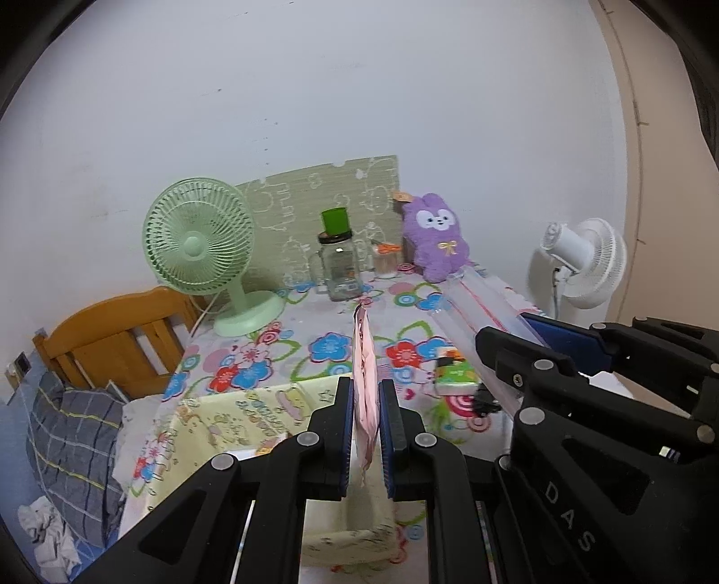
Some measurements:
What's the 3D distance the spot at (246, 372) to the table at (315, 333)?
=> around 14.0 cm
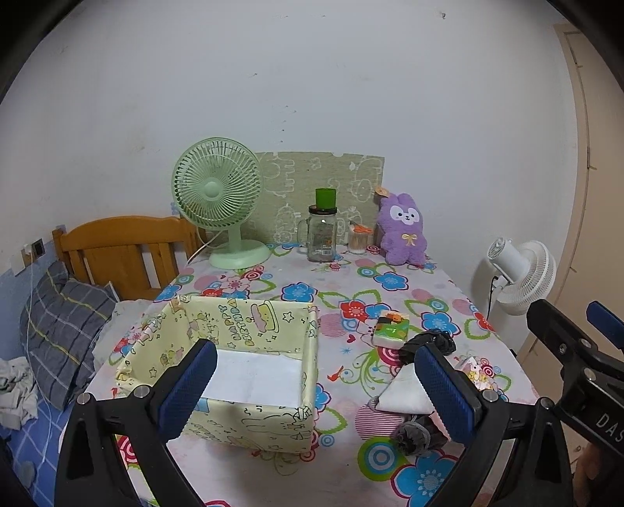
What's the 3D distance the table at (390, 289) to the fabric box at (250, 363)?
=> around 33.2 cm
